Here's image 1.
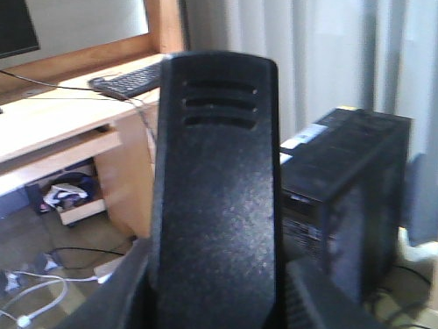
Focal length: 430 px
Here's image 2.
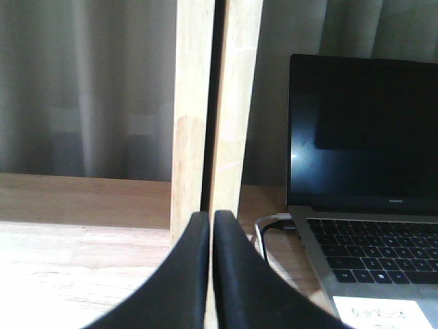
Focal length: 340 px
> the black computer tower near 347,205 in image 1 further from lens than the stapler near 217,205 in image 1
Yep
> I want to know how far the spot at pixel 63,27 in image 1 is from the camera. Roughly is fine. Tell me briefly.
Maybe 202cm.
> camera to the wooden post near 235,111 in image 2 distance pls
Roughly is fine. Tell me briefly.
About 19cm.
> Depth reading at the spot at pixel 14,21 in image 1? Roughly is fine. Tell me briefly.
Depth: 127cm.
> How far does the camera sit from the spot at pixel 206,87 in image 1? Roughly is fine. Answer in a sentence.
I'd estimate 12cm.
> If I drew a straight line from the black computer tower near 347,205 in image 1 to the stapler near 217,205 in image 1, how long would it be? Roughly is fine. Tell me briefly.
103cm
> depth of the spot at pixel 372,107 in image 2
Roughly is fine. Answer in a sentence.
I'd say 46cm.
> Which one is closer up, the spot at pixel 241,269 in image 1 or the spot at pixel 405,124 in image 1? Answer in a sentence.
The spot at pixel 241,269 in image 1 is the nearer one.
